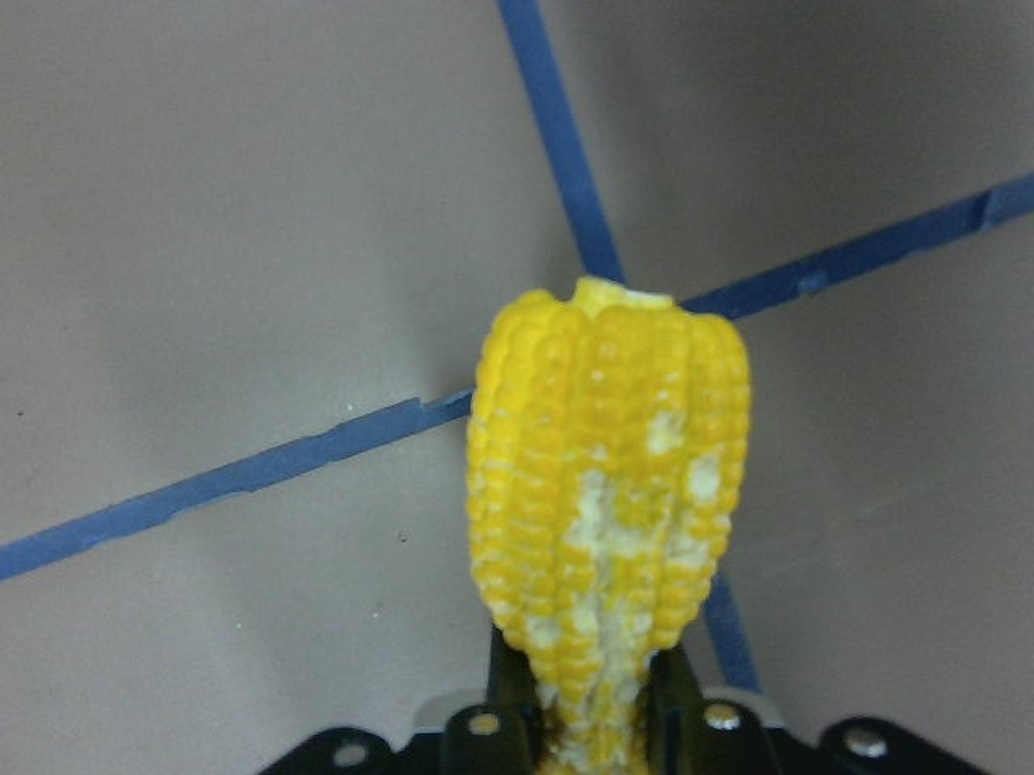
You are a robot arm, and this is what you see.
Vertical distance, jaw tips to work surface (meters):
0.065
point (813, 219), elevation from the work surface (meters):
0.000
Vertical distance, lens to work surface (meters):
0.213
